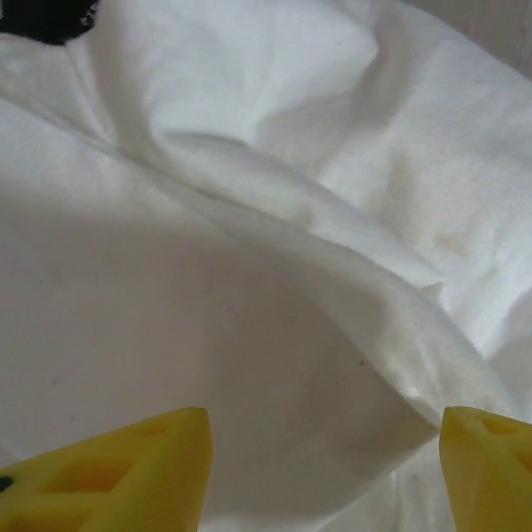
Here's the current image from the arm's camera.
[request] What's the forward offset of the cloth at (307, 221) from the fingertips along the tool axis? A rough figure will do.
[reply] About 4cm.
